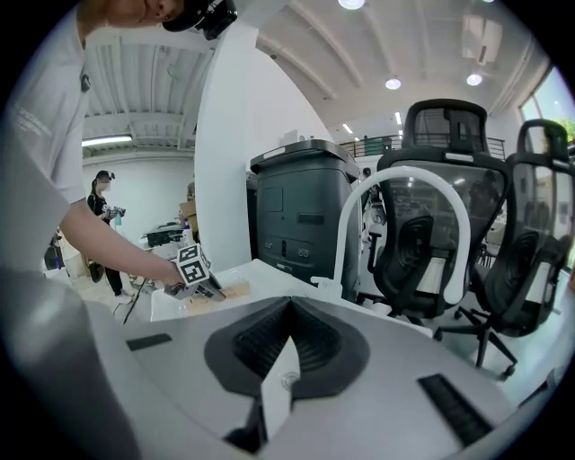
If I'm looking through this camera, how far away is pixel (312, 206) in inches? 22.1
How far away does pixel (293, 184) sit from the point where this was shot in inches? 23.4
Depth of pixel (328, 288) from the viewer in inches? 10.5
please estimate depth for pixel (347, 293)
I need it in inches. 27.6
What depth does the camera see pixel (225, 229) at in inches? 26.1
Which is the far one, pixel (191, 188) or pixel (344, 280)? pixel (191, 188)
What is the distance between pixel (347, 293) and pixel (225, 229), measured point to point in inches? 29.9
